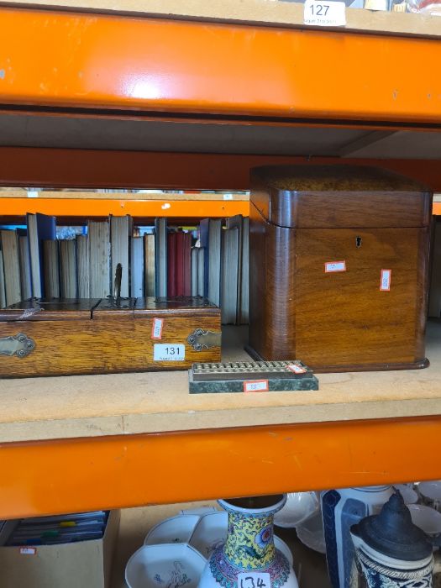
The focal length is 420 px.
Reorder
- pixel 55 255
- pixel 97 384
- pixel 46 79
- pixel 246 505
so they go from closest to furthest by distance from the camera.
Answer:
1. pixel 46 79
2. pixel 97 384
3. pixel 246 505
4. pixel 55 255

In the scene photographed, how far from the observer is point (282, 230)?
577 mm

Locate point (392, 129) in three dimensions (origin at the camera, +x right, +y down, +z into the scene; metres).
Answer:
(0.30, -0.28, 0.73)

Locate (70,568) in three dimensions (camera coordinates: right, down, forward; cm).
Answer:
(-26, 48, 74)

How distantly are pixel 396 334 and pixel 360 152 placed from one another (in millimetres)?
727

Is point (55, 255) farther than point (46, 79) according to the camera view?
Yes

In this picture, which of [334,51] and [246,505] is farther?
[246,505]

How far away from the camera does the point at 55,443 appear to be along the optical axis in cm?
46

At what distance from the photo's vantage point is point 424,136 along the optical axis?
3.18ft

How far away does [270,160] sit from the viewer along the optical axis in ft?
3.76

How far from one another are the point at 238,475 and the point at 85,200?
5.87 feet

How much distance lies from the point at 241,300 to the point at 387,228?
0.40m

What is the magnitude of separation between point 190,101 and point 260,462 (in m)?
0.43

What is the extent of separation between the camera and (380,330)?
0.62 m

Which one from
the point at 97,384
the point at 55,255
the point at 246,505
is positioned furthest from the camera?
the point at 55,255

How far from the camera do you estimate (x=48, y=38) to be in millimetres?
451

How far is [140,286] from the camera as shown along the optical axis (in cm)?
84

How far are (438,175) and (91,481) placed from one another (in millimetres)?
1248

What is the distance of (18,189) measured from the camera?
204 centimetres

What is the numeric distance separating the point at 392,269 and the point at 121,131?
2.19ft

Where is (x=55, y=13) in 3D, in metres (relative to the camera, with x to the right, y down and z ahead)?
(-0.18, -0.30, 0.45)

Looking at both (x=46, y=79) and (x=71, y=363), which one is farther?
(x=71, y=363)

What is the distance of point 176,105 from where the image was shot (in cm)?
48
